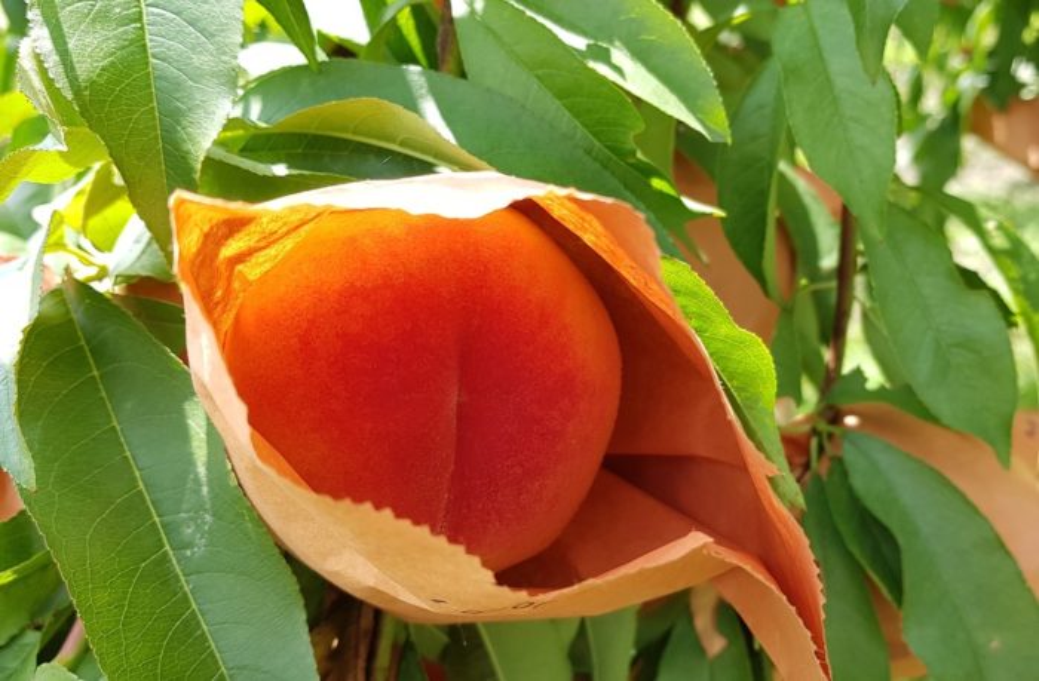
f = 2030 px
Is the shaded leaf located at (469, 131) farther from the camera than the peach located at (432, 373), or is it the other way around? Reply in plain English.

The shaded leaf sits farther back.

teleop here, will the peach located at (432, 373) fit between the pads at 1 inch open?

no

